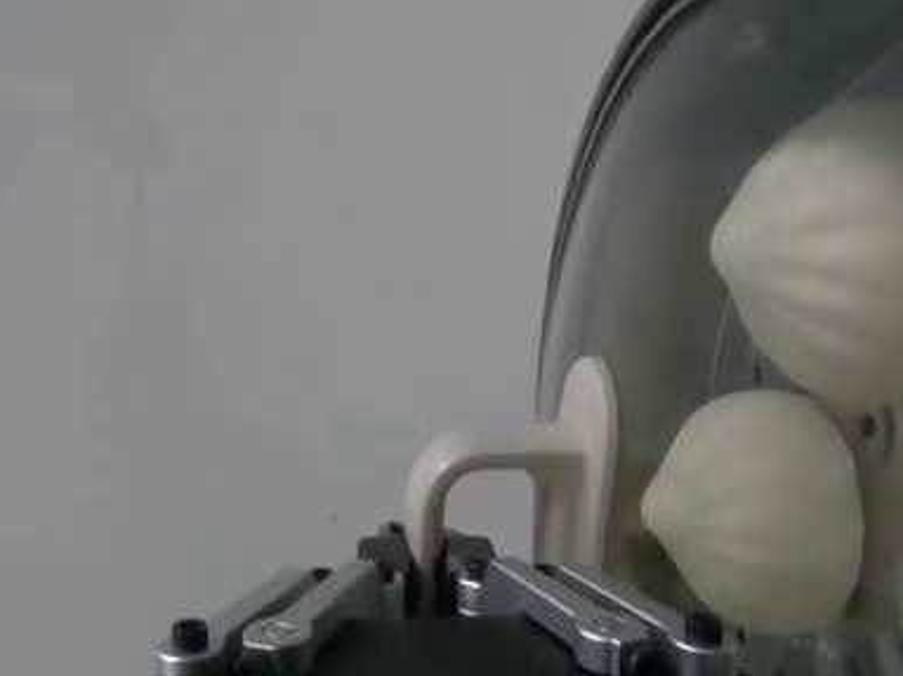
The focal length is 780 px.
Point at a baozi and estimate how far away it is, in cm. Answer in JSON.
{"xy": [748, 500], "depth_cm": 22.5}
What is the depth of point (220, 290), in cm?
52.1
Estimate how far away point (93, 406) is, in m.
0.522
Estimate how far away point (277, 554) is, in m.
0.541
